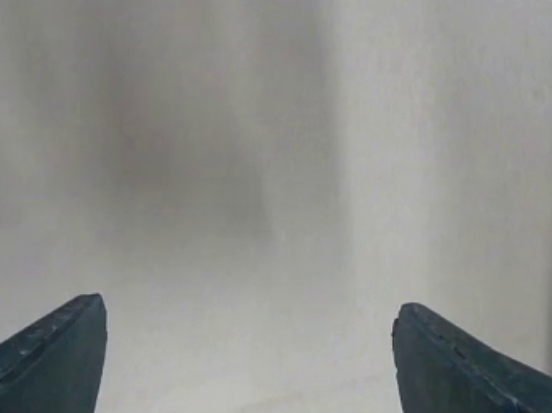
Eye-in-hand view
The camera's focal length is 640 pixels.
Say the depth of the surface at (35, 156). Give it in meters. 0.189 m.
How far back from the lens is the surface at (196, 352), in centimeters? Its depth is about 21.0 cm.
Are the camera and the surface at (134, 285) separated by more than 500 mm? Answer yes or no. no
